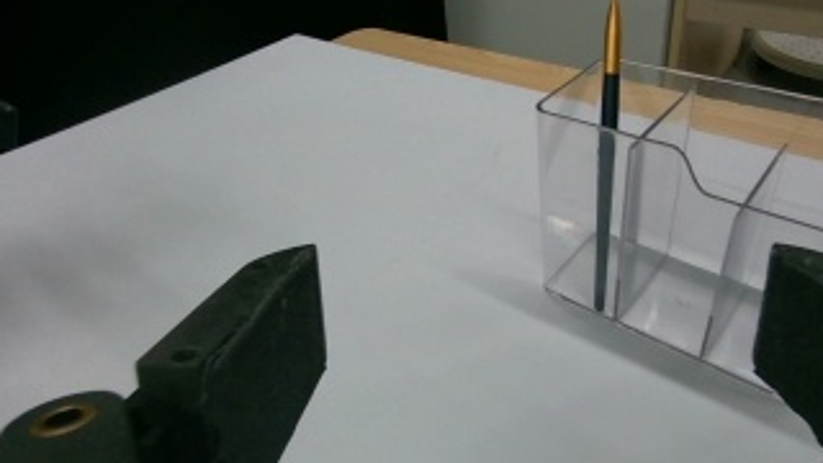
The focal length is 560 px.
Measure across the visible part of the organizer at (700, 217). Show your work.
Real size ≈ 11.4 cm
Edges: (687, 354), (740, 84)
Apparent size = √((740 − 687)² + (354 − 84)²) = 275 px
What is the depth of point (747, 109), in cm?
22.5
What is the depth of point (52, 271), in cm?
32.6
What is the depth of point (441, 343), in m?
0.26
